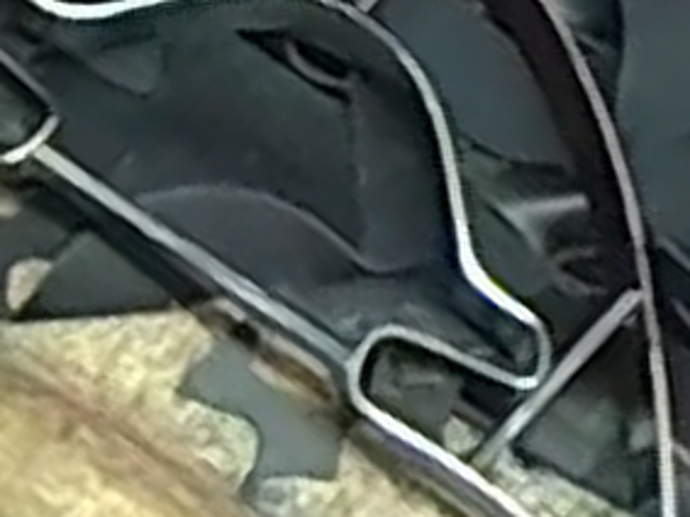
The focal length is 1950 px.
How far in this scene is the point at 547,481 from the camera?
47.9 centimetres

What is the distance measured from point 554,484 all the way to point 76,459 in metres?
0.118

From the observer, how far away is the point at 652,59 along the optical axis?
1.581ft

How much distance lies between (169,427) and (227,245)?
46 mm

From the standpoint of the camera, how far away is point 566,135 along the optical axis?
502 millimetres

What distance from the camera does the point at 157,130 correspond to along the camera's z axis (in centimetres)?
50.1

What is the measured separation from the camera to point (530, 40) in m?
0.505

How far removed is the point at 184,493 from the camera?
45.2cm

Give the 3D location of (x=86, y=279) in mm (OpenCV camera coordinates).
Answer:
(-63, 5, 477)

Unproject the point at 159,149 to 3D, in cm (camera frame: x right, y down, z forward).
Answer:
(-4.8, -2.8, 50.0)

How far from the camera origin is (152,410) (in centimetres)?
47.5

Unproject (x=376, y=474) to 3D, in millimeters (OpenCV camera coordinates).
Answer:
(7, 52, 476)

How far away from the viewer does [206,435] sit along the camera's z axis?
47.6cm

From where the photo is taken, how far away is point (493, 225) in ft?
1.652

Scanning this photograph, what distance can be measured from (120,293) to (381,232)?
6.6 centimetres
